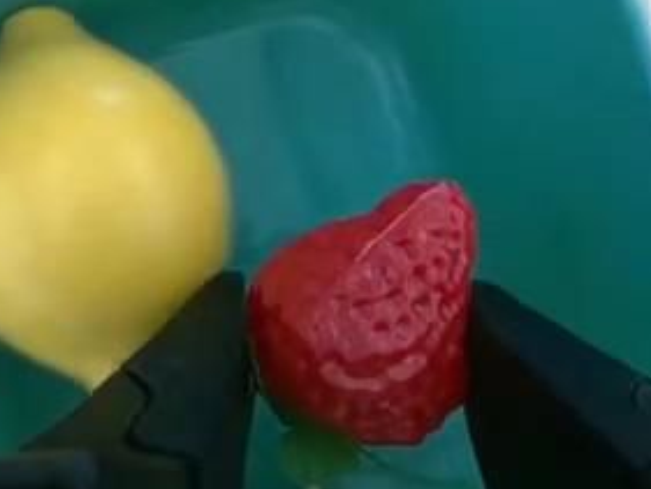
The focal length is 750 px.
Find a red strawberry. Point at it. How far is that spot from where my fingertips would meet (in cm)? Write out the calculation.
Where the fingertips would meet: pixel (372, 322), depth: about 11.0 cm
Red strawberry: pixel (360, 290), depth: about 9.4 cm
Ahead = object depth - fingertip depth = 9.4 - 11.0 = -1.6 cm
Right of the fingertips: about -0.3 cm
Down from the fingertips: about -0.7 cm
Straight-line distance = sqrt(ahead^2 + right^2 + down^2) = sqrt((-1.6)^2 + (-0.3)^2 + (-0.7)^2) = 1.8 cm
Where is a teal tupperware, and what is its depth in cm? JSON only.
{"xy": [385, 17], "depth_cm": 14.2}
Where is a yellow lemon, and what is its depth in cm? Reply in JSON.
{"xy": [82, 186], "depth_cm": 9.8}
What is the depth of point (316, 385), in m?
0.09
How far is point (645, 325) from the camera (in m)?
0.11
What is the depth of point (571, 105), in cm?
11.4
